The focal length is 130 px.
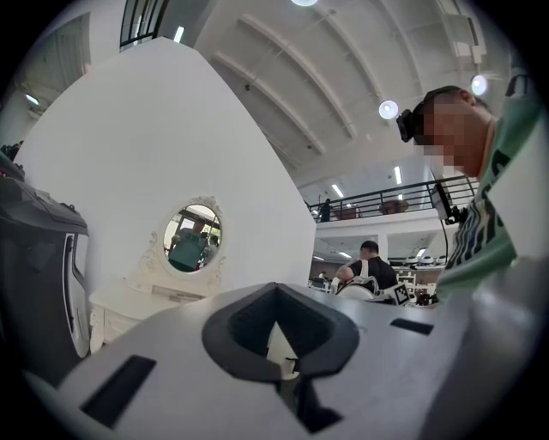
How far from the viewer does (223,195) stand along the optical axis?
1.162 m

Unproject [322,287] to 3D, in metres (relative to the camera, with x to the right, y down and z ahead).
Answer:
(2.678, 3.721, 6.422)

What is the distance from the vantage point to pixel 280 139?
5467mm

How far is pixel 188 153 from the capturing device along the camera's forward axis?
0.953m

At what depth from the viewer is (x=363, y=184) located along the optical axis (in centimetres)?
554.0

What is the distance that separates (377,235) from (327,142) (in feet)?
15.142

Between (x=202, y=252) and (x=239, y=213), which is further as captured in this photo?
(x=239, y=213)

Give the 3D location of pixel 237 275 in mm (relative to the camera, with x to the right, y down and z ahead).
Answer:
(-359, 534, 1166)

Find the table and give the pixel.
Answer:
(138, 301)

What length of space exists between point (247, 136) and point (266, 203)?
0.887 metres

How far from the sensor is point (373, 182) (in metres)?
5.259

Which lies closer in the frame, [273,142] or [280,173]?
[280,173]

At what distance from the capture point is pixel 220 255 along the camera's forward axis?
108.1 cm

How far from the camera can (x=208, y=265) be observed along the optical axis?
3.316 ft

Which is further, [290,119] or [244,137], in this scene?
[290,119]

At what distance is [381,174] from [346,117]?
2.963 meters

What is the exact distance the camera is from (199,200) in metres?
0.997

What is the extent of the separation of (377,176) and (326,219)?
3487 millimetres
